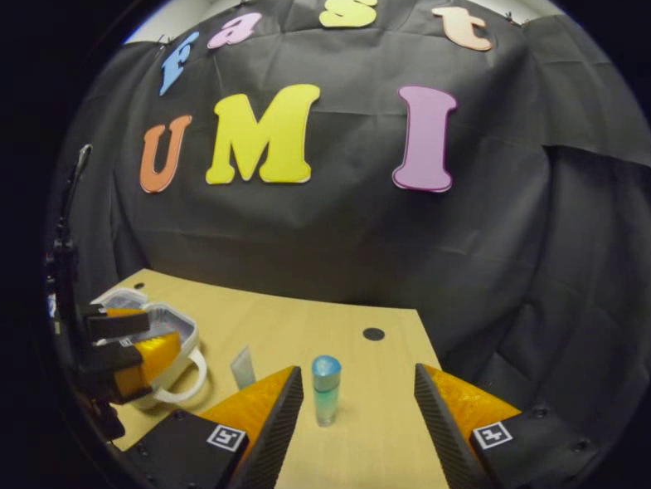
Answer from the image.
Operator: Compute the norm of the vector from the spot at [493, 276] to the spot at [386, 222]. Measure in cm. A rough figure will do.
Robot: 40 cm
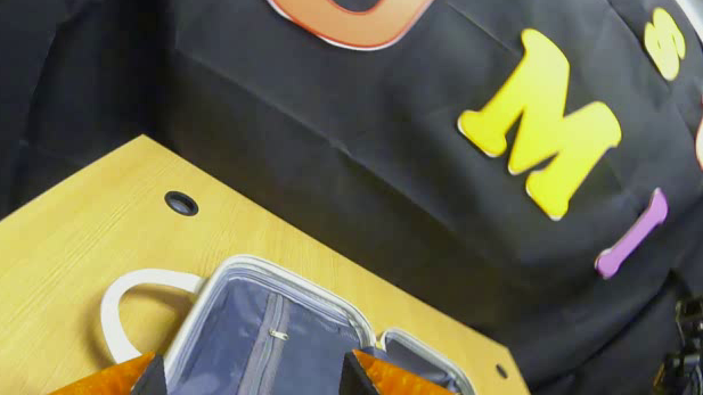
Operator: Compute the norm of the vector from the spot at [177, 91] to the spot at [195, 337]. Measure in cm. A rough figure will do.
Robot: 44 cm
